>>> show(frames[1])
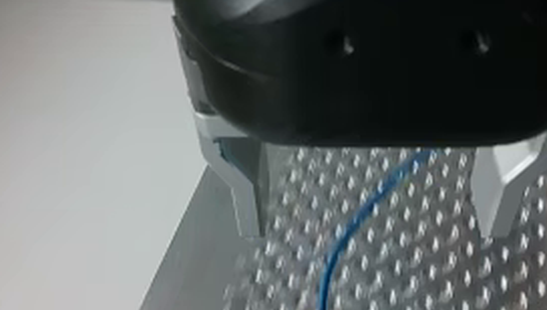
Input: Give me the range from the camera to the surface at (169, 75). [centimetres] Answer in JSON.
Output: {"estimate_cm": 53.7}
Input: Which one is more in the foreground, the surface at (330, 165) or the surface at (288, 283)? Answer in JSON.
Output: {"estimate": "surface at (288, 283)"}
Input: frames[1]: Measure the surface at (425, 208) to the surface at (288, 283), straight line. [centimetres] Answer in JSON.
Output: {"estimate_cm": 9.9}
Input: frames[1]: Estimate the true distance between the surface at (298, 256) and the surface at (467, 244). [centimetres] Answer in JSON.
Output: {"estimate_cm": 10.2}
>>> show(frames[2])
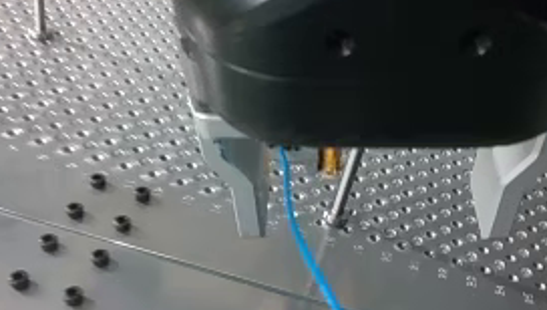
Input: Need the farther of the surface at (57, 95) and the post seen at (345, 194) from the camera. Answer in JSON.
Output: {"estimate": "surface at (57, 95)"}
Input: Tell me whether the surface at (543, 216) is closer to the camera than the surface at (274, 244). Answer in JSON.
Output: {"estimate": false}
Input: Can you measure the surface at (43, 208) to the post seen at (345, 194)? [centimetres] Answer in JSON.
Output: {"estimate_cm": 19.1}
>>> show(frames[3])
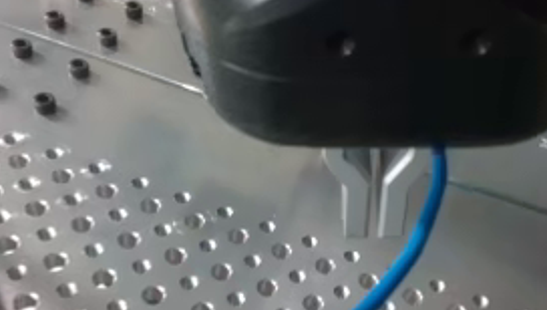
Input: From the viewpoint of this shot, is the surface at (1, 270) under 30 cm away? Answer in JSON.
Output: {"estimate": true}
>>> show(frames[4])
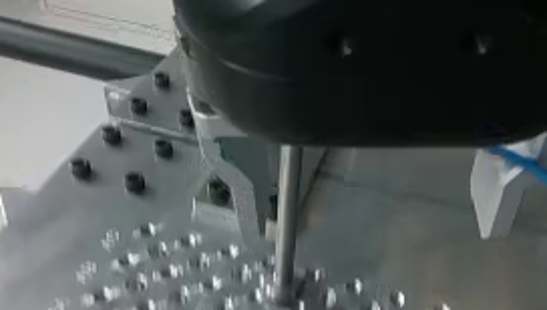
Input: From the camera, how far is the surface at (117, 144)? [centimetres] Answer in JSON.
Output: {"estimate_cm": 34.4}
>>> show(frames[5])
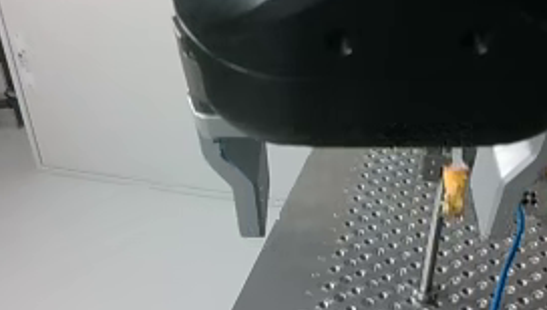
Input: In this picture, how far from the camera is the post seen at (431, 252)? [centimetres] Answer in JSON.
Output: {"estimate_cm": 41.6}
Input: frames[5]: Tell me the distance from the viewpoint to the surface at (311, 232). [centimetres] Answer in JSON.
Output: {"estimate_cm": 50.5}
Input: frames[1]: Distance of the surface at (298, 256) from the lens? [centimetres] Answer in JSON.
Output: {"estimate_cm": 37.1}
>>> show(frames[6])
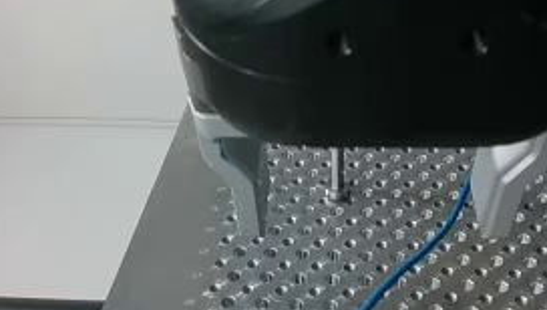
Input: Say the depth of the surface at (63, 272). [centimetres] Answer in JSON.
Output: {"estimate_cm": 134.9}
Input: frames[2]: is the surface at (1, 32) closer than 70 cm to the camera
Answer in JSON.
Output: {"estimate": true}
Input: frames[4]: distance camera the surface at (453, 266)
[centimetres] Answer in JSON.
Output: {"estimate_cm": 28.2}
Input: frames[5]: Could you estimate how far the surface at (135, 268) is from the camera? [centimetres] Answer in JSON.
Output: {"estimate_cm": 153.7}
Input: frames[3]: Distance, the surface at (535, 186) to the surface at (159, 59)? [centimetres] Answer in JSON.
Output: {"estimate_cm": 21.4}
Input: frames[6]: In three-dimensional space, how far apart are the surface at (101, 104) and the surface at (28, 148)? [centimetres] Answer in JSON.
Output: {"estimate_cm": 22.3}
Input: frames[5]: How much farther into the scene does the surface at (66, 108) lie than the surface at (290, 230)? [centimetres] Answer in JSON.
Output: {"estimate_cm": 124.0}
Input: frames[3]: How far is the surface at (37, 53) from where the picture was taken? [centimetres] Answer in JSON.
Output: {"estimate_cm": 32.8}
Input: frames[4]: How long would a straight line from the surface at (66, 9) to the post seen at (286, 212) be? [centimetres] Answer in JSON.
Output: {"estimate_cm": 181.2}
